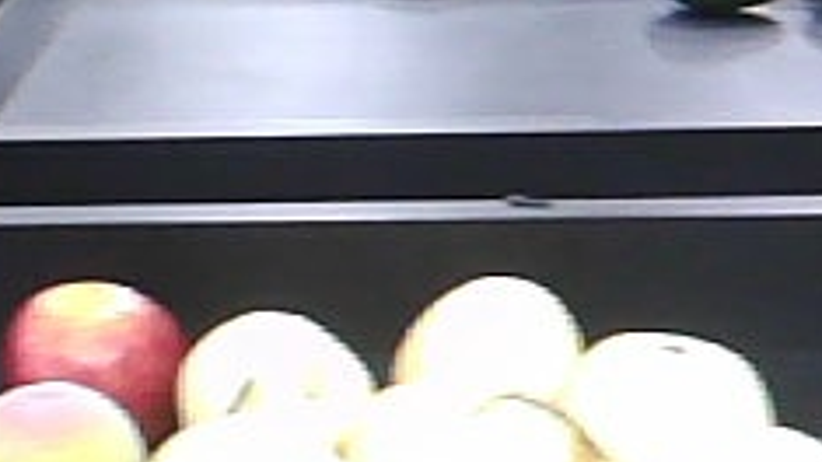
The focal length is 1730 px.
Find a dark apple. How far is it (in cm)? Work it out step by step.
Position in the image: (99, 334)
Endpoints: (17, 312), (171, 378)
Size in the image = sqrt((171 - 17)**2 + (378 - 312)**2) = 168 px
Real size ~ 6.8 cm
Depth = focal length * real size / size in the image = 1730 * 6.8 / 168 = 70.0 cm
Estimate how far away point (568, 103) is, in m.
1.126
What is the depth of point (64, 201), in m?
0.894
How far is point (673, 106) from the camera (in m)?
1.111
